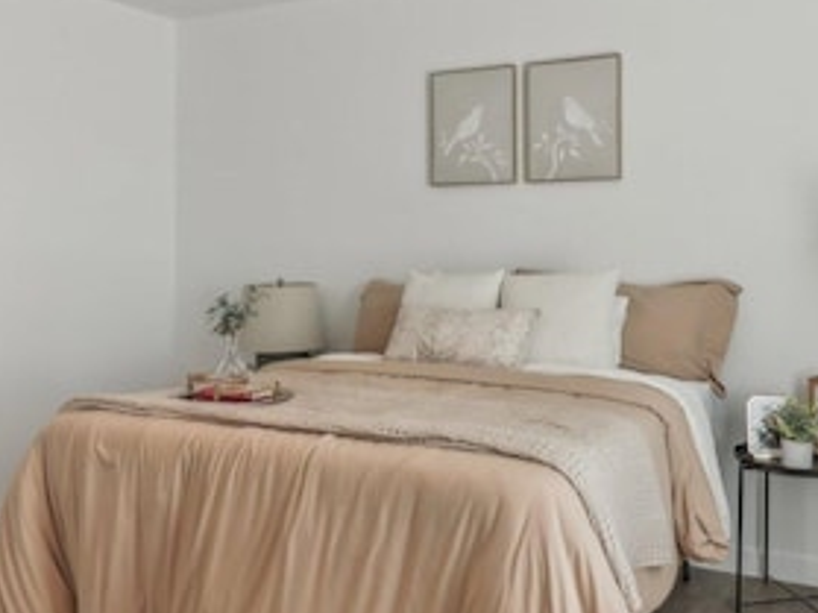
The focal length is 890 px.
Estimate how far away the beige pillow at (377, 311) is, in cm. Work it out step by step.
Endpoints: (383, 278), (371, 353)
Actual size ≈ 34.7 cm
Size in pixels = √((383 − 371)² + (353 − 278)²) = 76 px
Depth = focal length × actual size / size in pixels = 890 × 34.7 / 76 = 406.4 cm
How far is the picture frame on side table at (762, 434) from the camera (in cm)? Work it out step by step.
Endpoints: (766, 394), (756, 458)
Actual size ≈ 23.4 cm
Size in pixels = √((766 − 756)² + (458 − 394)²) = 65 px
Depth = focal length × actual size / size in pixels = 890 × 23.4 / 65 = 320.4 cm
